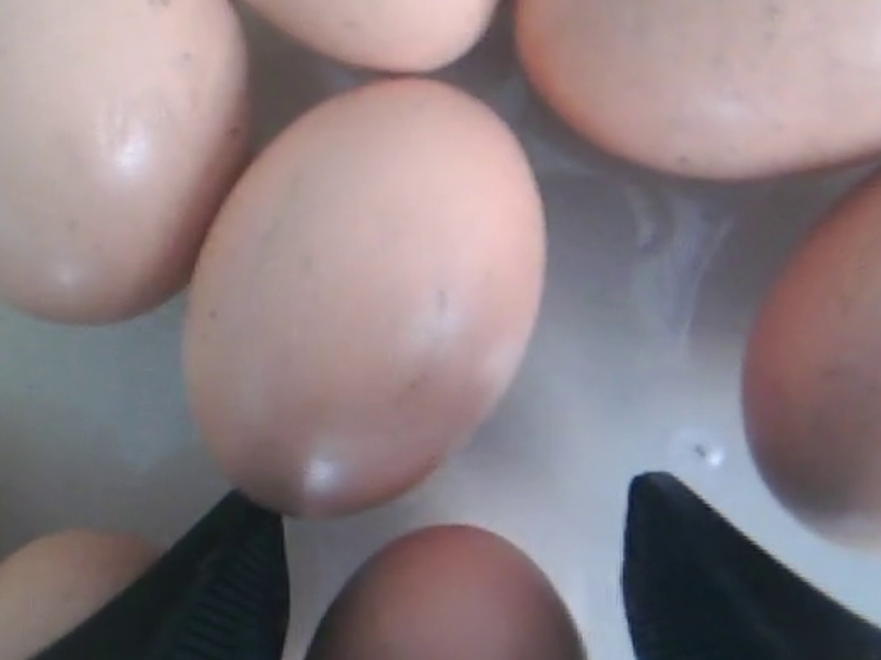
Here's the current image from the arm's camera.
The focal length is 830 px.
**Question:** Robot, how far are your fingertips from the brown egg located at (437, 648) (inches)? Round it. Number only.
**Answer:** 1

